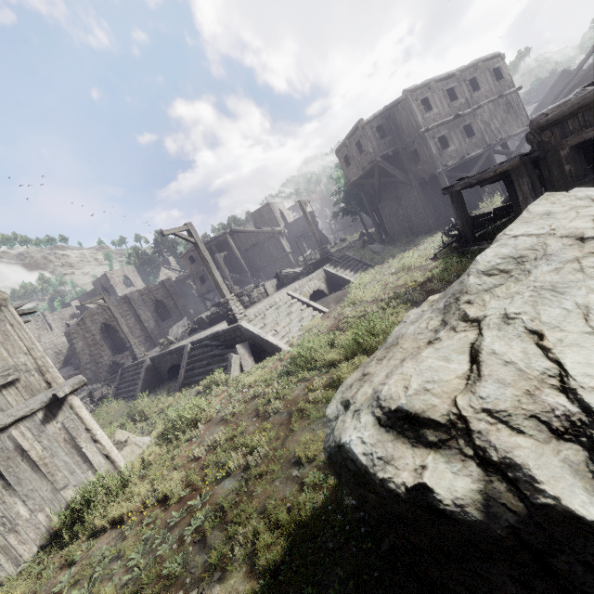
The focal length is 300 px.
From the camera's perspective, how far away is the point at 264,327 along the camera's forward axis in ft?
41.2

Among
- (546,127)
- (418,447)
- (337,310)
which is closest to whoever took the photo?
(418,447)

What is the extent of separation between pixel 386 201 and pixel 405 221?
2.55 m

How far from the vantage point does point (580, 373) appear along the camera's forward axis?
176 centimetres

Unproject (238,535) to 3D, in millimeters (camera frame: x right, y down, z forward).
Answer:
(-795, 3275, 4070)

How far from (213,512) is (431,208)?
76.9 feet

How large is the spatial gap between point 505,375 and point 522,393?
16cm

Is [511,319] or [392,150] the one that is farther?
[392,150]

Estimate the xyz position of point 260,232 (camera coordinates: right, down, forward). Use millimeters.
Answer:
(-4594, -8083, 37219)

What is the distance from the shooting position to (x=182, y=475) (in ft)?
20.2

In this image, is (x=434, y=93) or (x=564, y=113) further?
(x=434, y=93)

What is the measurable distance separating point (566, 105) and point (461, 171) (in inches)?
702

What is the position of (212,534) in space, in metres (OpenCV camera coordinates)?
(-1.24, 3.46, 4.33)

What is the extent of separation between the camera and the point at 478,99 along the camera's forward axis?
21.1 m

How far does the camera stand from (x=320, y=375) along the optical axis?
7.74m

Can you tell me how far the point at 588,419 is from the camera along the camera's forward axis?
1562 millimetres

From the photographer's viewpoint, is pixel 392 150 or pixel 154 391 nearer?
pixel 154 391

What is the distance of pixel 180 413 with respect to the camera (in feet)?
27.3

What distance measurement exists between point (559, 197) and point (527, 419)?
391 centimetres

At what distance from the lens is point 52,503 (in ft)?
21.0

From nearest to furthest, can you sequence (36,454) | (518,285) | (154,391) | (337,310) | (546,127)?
1. (518,285)
2. (36,454)
3. (546,127)
4. (337,310)
5. (154,391)

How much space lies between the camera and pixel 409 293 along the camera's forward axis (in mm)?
10734

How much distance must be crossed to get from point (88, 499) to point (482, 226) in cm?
1560
